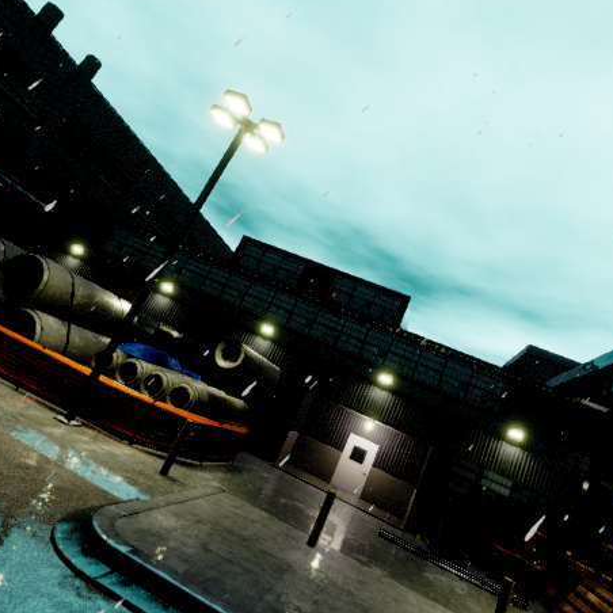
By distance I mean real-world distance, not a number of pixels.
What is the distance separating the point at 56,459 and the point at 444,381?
1493cm

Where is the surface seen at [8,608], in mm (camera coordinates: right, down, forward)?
(-2880, 2946, 4725)

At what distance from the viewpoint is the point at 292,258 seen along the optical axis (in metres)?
25.9

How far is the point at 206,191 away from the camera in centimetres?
1322

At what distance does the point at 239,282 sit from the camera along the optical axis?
22814 mm

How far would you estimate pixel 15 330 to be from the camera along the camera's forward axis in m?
16.7

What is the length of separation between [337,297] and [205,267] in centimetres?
730

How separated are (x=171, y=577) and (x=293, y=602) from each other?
6.46 ft

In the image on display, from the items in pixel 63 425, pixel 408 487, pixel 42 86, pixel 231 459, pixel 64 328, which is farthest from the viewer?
pixel 42 86

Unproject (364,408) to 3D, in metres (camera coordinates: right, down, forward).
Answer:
(2.66, 4.55, 19.46)

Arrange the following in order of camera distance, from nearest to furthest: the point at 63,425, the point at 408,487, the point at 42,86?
the point at 63,425 < the point at 408,487 < the point at 42,86

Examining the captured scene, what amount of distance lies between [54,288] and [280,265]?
12244 mm

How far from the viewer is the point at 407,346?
20.0m

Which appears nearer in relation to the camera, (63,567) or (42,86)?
(63,567)

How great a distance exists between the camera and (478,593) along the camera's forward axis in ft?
41.7

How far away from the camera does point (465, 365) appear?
19.1 m

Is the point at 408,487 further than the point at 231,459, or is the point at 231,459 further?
the point at 408,487

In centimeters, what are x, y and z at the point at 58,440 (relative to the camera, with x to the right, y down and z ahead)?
(-532, 288, 1022)

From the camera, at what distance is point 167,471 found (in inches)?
431

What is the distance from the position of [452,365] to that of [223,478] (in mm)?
11188

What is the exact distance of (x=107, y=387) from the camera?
1267 centimetres

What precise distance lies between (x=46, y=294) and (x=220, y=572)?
1303 cm

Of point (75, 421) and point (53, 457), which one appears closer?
point (53, 457)
